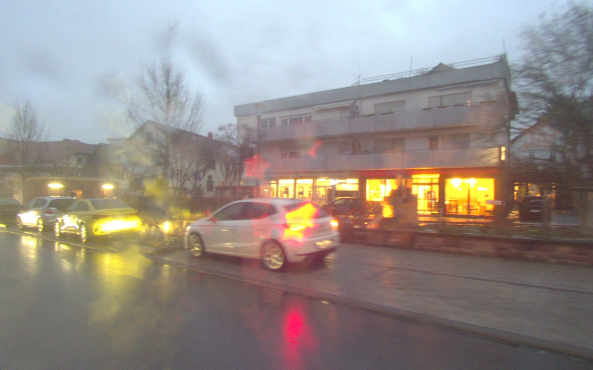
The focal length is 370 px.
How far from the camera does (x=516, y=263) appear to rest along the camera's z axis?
802cm

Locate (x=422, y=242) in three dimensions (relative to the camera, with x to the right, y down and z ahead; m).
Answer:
(3.22, 1.42, 9.46)

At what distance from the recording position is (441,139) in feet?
86.7

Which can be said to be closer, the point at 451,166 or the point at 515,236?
the point at 515,236

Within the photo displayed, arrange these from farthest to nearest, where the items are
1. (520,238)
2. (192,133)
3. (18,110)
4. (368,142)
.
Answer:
(368,142) → (18,110) → (192,133) → (520,238)

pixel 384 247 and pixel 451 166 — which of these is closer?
pixel 384 247

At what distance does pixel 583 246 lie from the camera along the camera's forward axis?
7.43m

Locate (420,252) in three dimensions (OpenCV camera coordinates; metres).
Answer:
(3.13, 1.67, 9.40)

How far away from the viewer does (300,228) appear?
23.5ft

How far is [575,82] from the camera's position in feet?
27.1

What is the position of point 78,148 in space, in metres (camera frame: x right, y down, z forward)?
(-35.62, -5.80, 59.50)

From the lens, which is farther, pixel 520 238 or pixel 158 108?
pixel 158 108

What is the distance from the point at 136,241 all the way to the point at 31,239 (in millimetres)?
5439

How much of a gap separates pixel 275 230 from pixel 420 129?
22.4 metres

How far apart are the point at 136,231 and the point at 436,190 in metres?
25.8

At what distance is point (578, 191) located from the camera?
1003cm

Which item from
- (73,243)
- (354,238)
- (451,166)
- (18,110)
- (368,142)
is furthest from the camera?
(368,142)

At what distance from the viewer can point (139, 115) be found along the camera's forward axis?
35.3 ft

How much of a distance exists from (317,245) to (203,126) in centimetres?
618

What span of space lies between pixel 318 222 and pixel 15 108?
20.4m

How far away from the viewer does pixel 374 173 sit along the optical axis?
27708 mm

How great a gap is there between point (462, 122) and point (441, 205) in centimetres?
581

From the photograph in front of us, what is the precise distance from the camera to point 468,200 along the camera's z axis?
3015 cm
